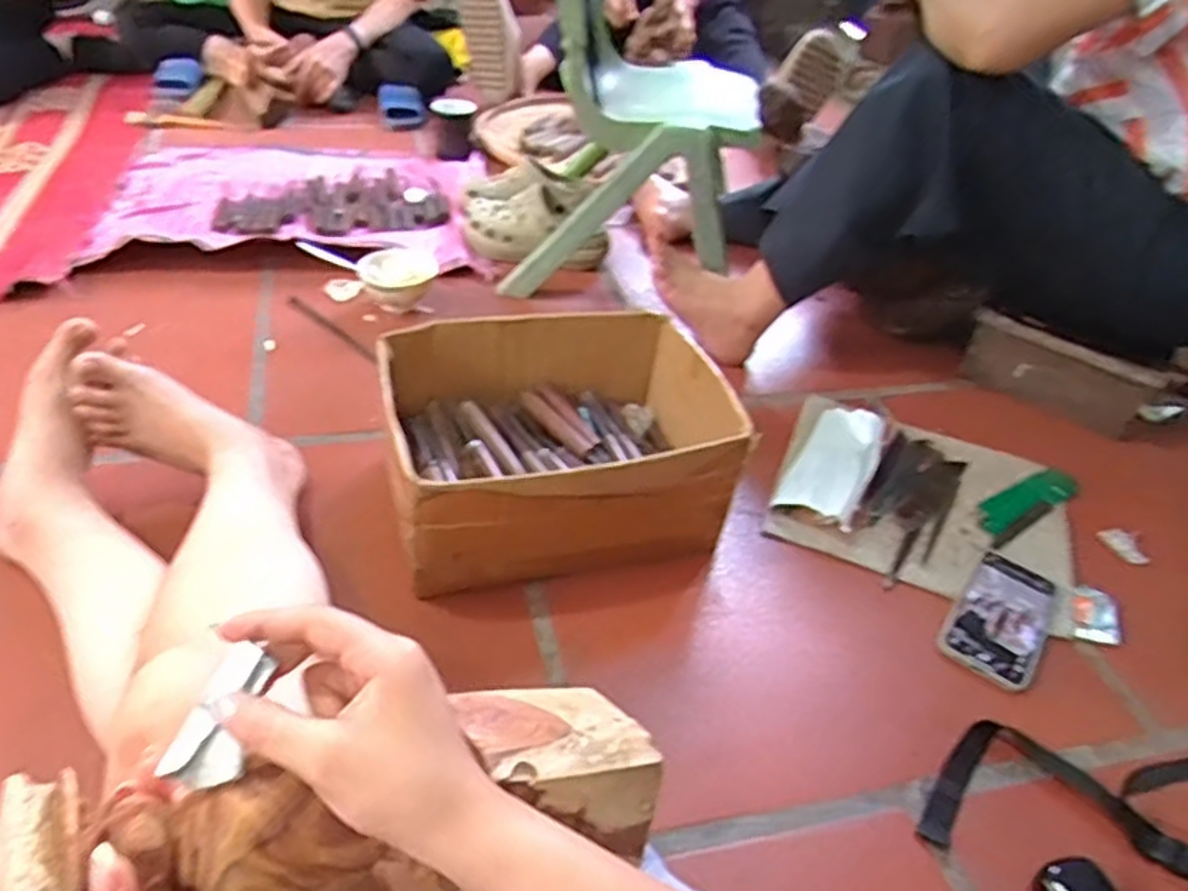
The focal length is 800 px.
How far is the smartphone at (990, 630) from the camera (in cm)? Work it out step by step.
Opposite edges: (1030, 570), (975, 673)
Real span parallel to the image plane ≈ 11.4 cm
Span in the image = √((1030 − 975)² + (673 − 570)²) = 117 px
Distance from the camera = focal length × real span ÷ span in the image = 800 × 11.4 ÷ 117 = 77.9 cm
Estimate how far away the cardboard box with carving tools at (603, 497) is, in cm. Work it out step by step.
Opposite edges: (387, 446), (755, 443)
Real span parallel to the image plane ≈ 37.7 cm
Span in the image = √((755 − 387)² + (446 − 443)²) = 368 px
Distance from the camera = focal length × real span ÷ span in the image = 800 × 37.7 ÷ 368 = 82.0 cm
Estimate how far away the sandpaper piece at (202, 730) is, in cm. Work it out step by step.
Opposite edges: (267, 647), (180, 791)
Real span parallel to the image plane ≈ 7.3 cm
Span in the image = √((267 − 180)² + (791 − 647)²) = 168 px
Distance from the camera = focal length × real span ÷ span in the image = 800 × 7.3 ÷ 168 = 34.8 cm
